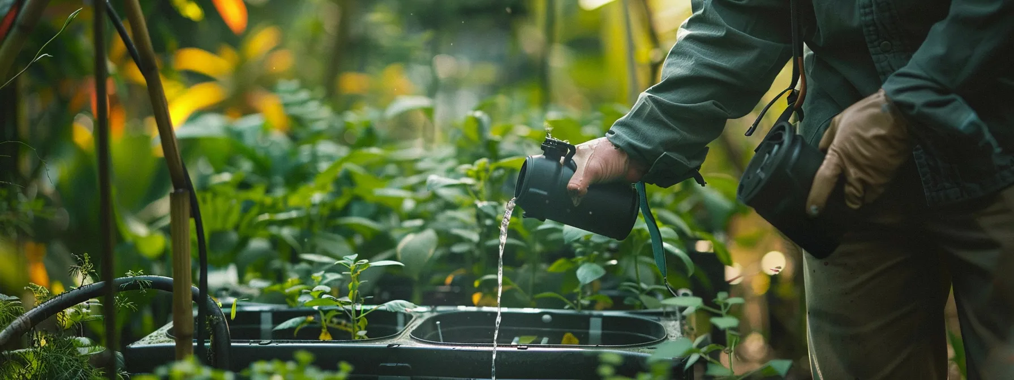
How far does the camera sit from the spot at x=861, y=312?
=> 5.1 ft
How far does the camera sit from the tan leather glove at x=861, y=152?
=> 4.3 ft
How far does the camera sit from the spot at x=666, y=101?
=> 5.2 ft
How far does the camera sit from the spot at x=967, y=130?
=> 4.2 ft
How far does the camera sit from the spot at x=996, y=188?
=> 4.5 ft
